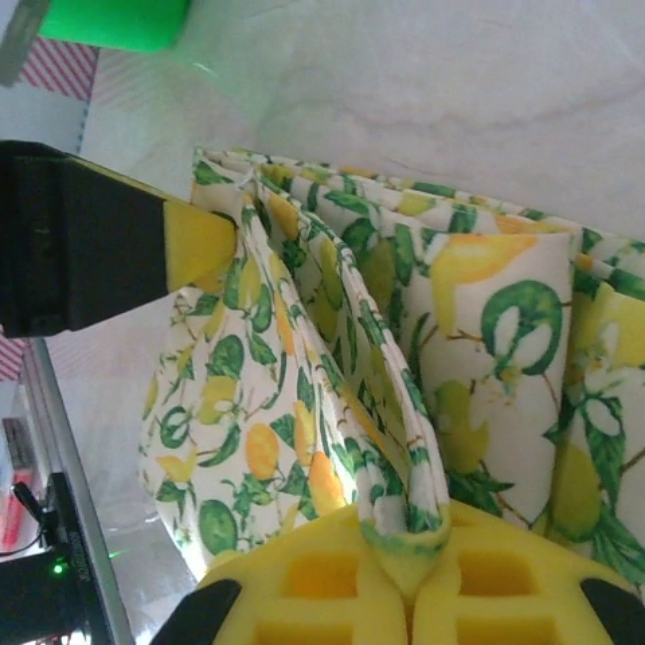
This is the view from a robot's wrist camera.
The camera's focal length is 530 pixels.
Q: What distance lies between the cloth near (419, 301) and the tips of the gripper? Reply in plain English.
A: About 5.3 cm.
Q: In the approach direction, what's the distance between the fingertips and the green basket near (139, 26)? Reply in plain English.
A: About 27.2 cm, forward only.
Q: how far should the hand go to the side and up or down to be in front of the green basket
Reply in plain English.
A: Jog 15.0 cm left and 9.3 cm up.
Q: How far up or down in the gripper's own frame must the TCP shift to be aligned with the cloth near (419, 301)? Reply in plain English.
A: It's 2.1 cm up.
